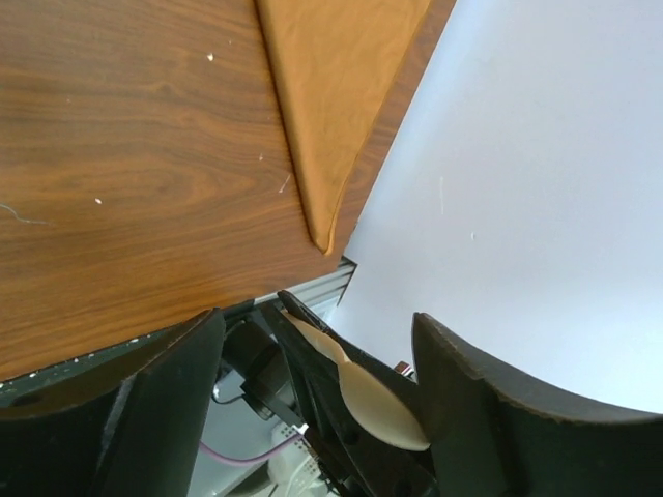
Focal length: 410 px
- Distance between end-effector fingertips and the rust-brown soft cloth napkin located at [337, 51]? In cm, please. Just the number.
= 36.0
